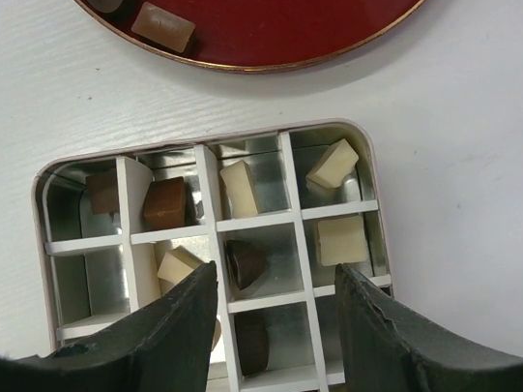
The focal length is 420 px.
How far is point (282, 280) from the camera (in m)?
0.264
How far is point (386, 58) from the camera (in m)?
0.279
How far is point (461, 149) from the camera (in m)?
0.275
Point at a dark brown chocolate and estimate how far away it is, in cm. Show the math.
Position in the image: (246, 256)
Opposite edges: (243, 241), (252, 282)
Apparent size = √((252 - 243)² + (282 - 241)²) = 42 px
Real size ≈ 2.5 cm
Distance = focal length × real size / apparent size = 420 × 2.5 / 42 = 25.0 cm
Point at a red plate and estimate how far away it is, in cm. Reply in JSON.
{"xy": [265, 29], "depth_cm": 27.5}
